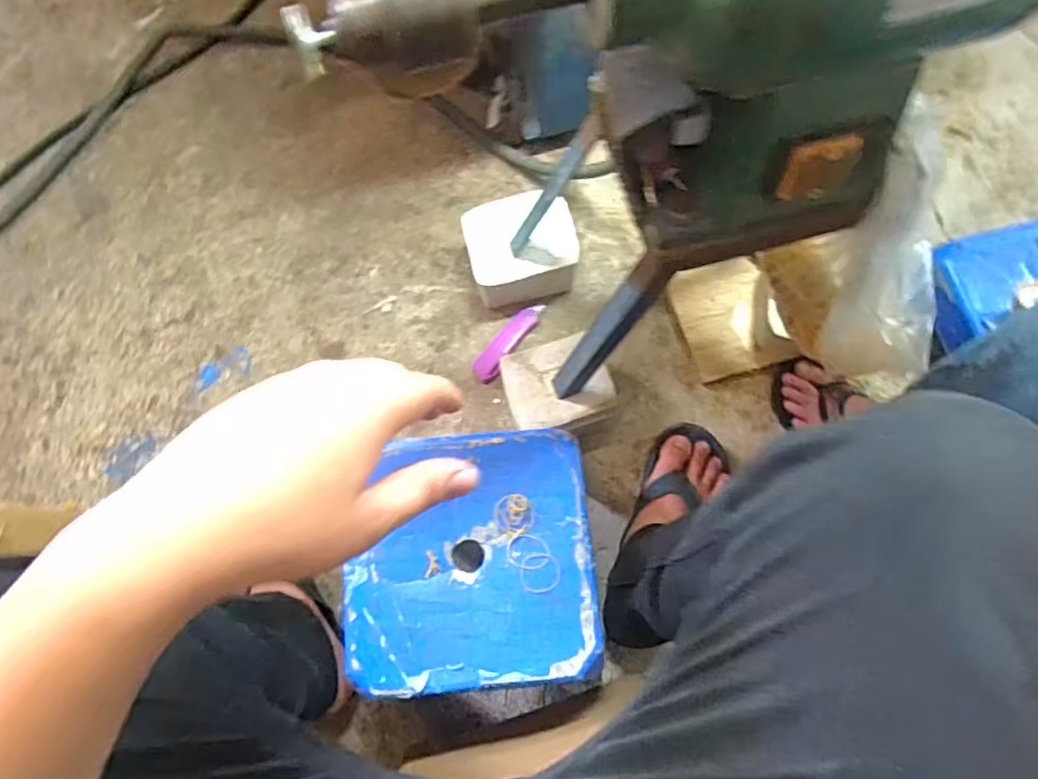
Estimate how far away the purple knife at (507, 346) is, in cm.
89.2
